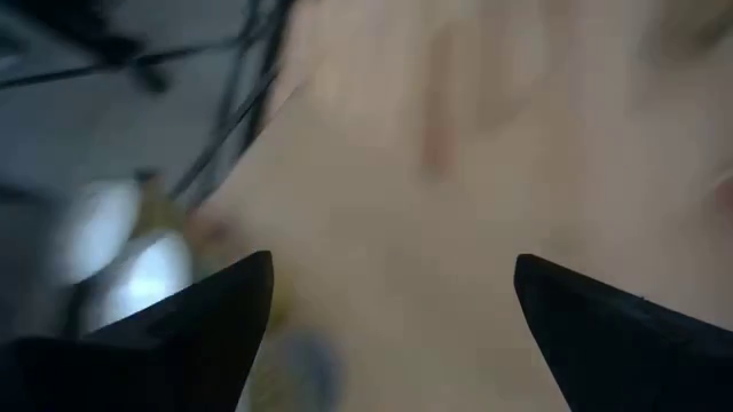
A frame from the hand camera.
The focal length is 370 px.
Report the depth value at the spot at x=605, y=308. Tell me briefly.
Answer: Roughly 7.3 cm from the viewpoint.
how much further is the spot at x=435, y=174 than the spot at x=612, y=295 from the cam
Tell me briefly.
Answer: 33.8 cm more distance.
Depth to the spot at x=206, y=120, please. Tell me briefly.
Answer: It's about 179.9 cm away.
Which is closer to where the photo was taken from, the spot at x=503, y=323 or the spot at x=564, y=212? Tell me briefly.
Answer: The spot at x=503, y=323 is closer to the camera.
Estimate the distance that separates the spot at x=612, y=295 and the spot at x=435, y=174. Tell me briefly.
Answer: I get 34.3 cm.
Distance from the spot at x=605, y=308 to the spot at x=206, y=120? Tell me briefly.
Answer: Close to 197.2 cm.
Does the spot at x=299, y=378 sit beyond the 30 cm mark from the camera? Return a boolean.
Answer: False
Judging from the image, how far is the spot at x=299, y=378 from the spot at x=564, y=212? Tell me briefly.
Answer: Looks like 28.6 cm.
